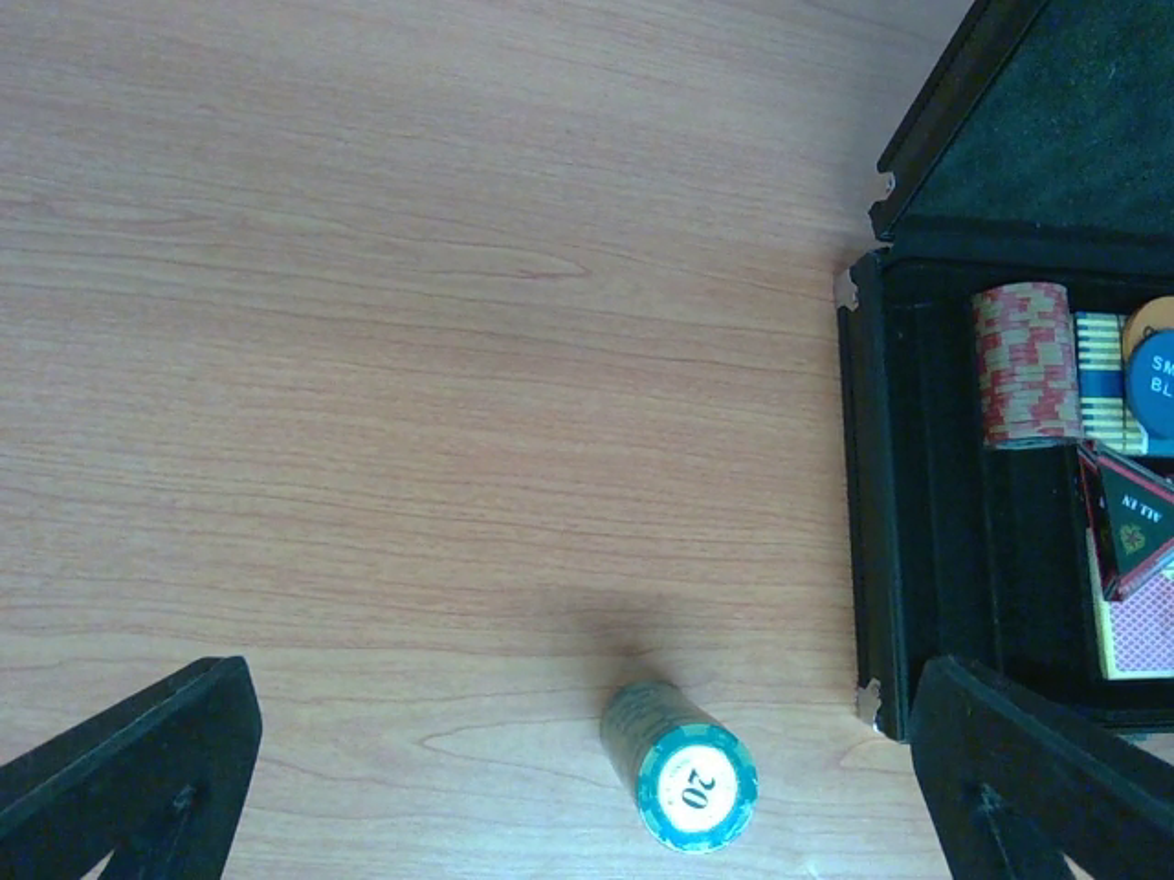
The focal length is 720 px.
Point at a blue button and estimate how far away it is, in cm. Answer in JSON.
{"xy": [1151, 365], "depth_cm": 31.4}
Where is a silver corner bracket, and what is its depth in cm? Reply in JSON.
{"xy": [866, 695], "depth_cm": 30.0}
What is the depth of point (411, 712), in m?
0.28
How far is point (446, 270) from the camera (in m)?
0.31
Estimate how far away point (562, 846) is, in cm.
28.0
